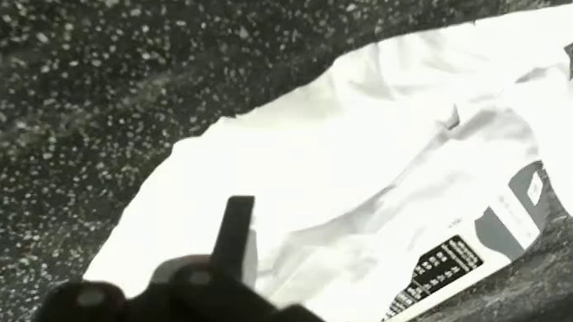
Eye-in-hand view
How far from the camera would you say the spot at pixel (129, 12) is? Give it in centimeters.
18.1 centimeters from the camera.
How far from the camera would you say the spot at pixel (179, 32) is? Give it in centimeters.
19.1 centimeters from the camera.
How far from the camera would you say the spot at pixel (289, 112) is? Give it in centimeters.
22.4 centimeters from the camera.
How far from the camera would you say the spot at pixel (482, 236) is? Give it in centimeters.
29.7 centimeters from the camera.
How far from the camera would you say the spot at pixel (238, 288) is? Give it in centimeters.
11.3 centimeters from the camera.
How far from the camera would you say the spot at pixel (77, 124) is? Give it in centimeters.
20.6 centimeters from the camera.
